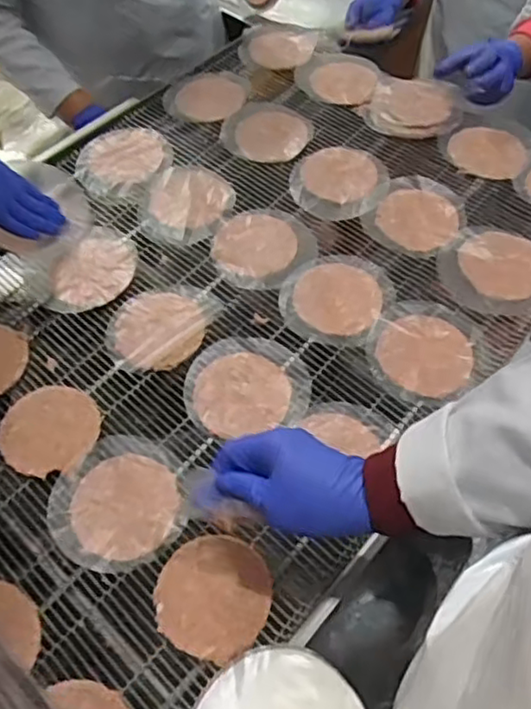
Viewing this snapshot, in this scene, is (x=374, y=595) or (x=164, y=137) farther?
(x=374, y=595)

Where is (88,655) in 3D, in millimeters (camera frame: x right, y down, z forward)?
(-140, 238, 553)

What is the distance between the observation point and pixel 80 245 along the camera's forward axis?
2.502 feet

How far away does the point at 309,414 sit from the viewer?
637mm

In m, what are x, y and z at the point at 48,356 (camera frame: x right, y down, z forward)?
(-0.224, 0.001, 0.696)

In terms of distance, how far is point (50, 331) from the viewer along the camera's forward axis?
0.711 m

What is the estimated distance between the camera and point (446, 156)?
2.615ft

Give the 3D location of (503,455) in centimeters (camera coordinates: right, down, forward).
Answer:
(14.8, 6.2, 40.1)

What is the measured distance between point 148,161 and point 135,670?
0.572 m

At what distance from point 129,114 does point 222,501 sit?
0.603 m

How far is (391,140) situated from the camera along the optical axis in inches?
32.39

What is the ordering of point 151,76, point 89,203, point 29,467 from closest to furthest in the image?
point 29,467 → point 89,203 → point 151,76

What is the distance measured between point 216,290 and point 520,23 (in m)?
0.626

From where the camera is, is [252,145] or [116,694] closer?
[116,694]

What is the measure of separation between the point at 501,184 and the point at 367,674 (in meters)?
0.607

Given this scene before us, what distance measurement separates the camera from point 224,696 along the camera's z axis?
0.460 metres

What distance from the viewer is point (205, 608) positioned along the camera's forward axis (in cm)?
55.7

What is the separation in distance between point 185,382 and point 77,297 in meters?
0.165

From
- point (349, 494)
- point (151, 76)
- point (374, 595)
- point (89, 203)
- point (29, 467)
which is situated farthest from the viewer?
point (151, 76)

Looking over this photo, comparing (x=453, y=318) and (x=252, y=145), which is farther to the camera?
(x=252, y=145)

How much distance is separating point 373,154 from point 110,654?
61.6 cm

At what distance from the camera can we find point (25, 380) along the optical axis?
68.5cm

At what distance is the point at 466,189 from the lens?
76.1 cm
